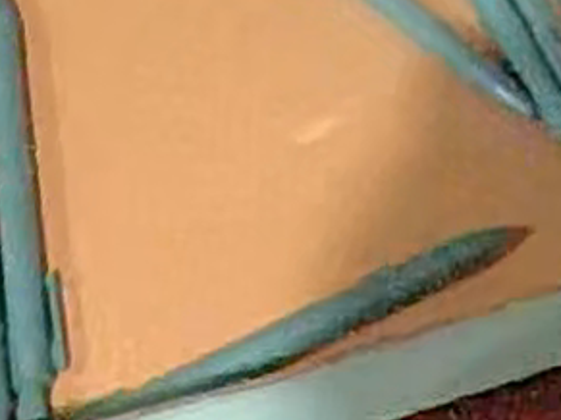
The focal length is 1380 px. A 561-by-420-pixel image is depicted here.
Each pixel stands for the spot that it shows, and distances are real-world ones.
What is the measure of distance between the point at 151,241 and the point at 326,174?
0.052 m

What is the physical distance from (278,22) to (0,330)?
0.126m

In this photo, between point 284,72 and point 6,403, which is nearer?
point 6,403

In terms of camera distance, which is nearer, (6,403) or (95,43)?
(6,403)

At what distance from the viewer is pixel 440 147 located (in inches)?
15.22

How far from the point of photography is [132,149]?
39.6cm

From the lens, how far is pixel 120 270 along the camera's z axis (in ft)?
1.229

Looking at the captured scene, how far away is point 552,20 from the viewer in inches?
15.92

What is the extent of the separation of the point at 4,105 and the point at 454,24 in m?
0.134

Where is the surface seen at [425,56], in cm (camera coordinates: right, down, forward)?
(4.3, -4.5, 40.4)

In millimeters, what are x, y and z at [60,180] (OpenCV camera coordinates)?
(-61, -8, 391)

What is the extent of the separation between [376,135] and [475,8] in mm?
52

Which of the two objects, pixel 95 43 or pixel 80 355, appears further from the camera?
pixel 95 43

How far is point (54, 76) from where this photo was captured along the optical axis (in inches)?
16.15

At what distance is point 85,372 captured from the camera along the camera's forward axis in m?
0.358

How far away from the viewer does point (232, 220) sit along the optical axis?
38.2cm

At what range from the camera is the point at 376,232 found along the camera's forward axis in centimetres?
37.5

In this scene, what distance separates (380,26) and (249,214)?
7.4 cm

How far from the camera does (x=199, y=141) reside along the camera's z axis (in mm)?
397

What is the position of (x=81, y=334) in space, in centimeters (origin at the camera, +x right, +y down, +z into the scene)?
(-5.1, 3.2, 36.4)

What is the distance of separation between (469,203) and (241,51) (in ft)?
0.287
